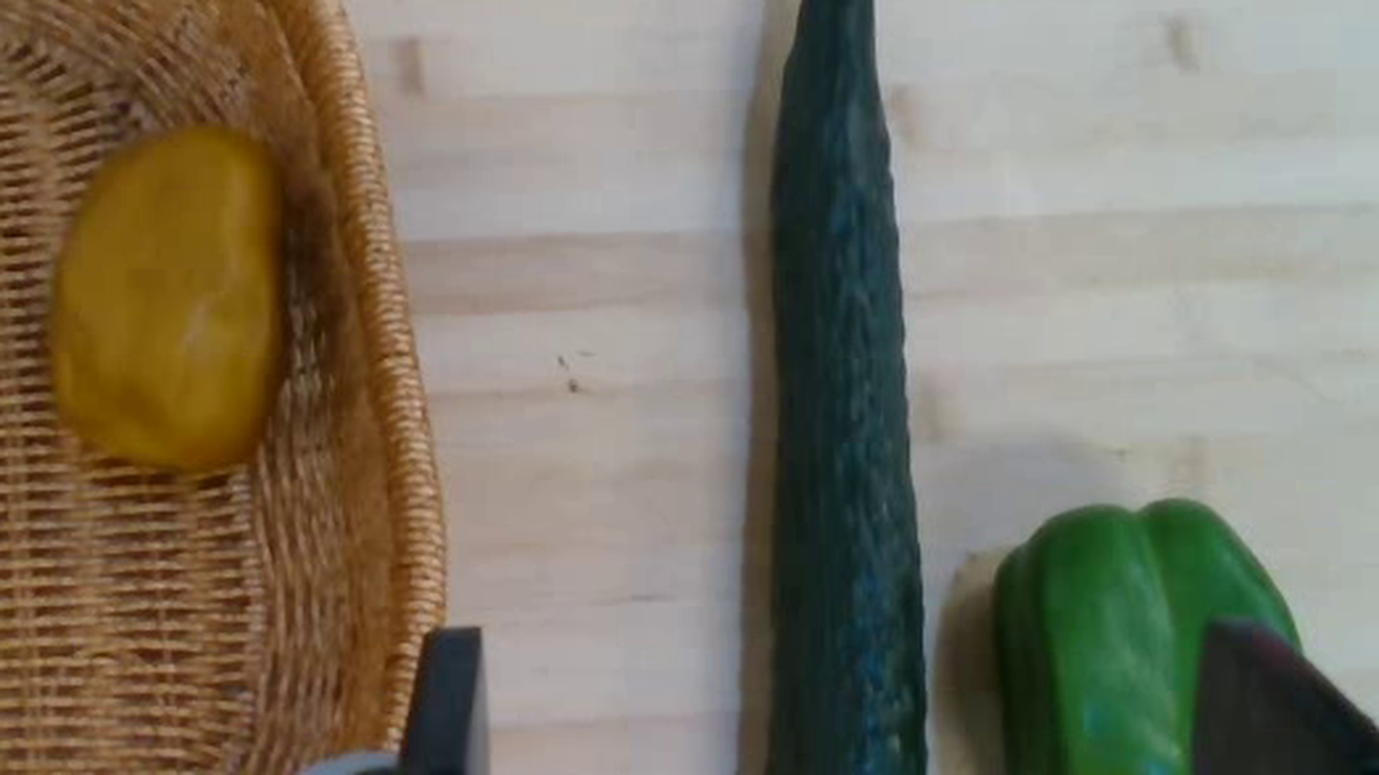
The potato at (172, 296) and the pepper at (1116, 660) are 247 mm apart.
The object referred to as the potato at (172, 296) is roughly 87 mm long.
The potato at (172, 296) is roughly 57 mm across.
